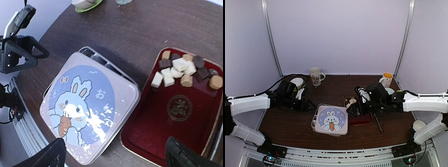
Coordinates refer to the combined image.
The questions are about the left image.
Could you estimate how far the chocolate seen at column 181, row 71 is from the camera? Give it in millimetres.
210 mm
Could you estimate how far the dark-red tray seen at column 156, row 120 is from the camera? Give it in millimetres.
218 mm
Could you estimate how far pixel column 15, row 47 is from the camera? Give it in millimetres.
164 mm
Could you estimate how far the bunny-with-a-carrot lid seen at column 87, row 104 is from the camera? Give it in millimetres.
205 mm
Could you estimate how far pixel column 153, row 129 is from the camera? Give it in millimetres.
213 mm
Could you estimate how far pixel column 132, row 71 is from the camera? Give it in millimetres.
276 mm
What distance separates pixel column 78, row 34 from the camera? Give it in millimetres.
402 mm
